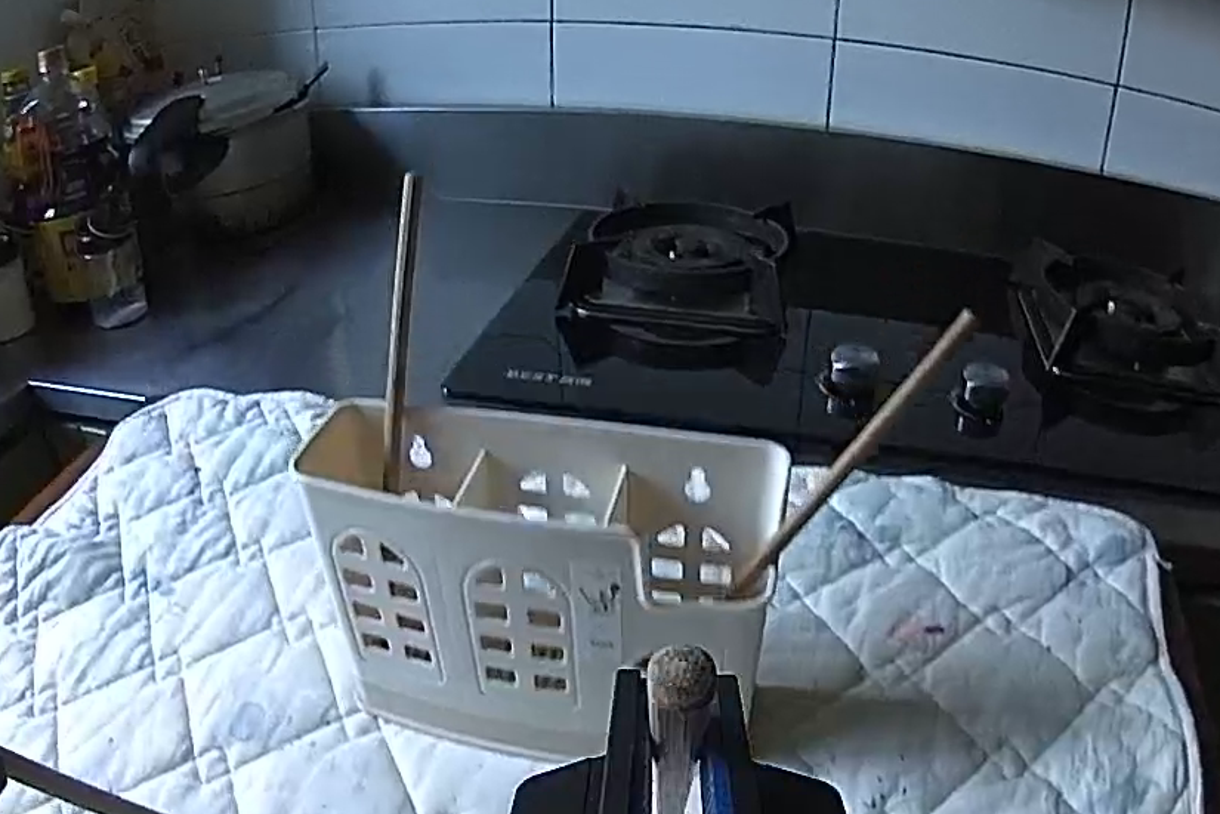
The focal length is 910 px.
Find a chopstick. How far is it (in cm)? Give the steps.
Location: (874, 431)
Edge pixels: (731, 598), (974, 315)
Size in pixels = sqrt((974 - 731)**2 + (598 - 315)**2) = 373 px
True size ~ 14.7 cm
Depth = focal length * true size / size in pixels = 910 * 14.7 / 373 = 35.9 cm
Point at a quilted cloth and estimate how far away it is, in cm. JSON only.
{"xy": [964, 657], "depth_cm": 47.0}
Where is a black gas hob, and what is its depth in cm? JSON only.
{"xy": [678, 317], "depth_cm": 81.1}
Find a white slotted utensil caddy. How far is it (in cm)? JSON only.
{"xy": [537, 551], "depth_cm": 33.9}
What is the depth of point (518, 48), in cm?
102.2
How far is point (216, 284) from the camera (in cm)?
90.9
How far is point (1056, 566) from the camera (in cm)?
52.6
